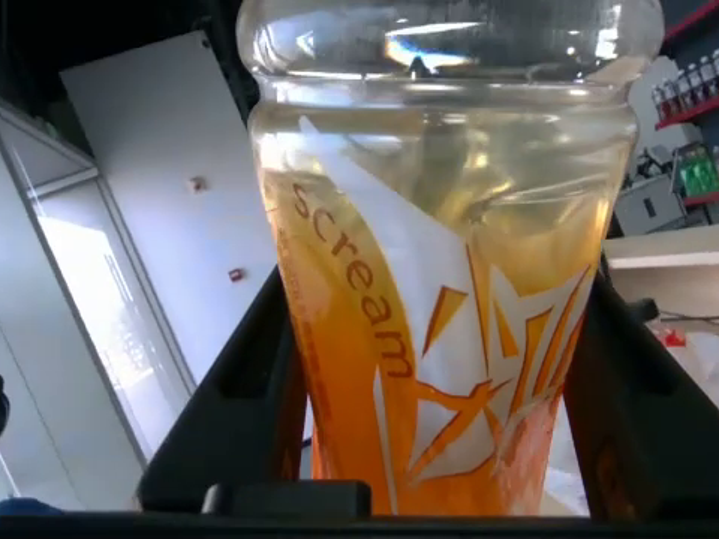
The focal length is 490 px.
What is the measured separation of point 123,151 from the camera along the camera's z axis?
13.178ft

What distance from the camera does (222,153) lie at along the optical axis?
4066 mm

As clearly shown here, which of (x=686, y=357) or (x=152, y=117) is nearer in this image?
(x=686, y=357)

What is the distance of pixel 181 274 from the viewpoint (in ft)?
13.356

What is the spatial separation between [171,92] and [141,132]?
401 millimetres

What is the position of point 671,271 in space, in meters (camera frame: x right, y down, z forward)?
(0.586, 0.004, 0.881)

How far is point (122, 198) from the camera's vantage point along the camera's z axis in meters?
4.018

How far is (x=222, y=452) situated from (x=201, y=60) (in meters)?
4.483

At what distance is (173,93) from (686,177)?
365.9cm

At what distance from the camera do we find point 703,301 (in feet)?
2.744

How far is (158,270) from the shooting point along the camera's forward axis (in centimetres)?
406.1

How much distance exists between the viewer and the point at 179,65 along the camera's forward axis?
13.179ft

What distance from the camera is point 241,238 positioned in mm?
4104

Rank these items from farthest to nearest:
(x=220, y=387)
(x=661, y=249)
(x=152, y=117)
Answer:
(x=152, y=117) > (x=661, y=249) > (x=220, y=387)

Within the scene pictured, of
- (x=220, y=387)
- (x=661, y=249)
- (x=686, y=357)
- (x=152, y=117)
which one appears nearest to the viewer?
(x=220, y=387)

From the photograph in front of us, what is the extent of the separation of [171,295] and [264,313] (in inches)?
167.08

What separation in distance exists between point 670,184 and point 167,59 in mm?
3712

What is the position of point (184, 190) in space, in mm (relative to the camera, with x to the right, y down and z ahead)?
(-1401, -636, 4064)

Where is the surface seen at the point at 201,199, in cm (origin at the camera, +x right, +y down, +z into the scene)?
(-127.2, -56.5, 406.9)

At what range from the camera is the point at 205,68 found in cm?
403.7

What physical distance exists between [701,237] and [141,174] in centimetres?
406.4

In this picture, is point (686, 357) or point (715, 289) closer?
point (686, 357)
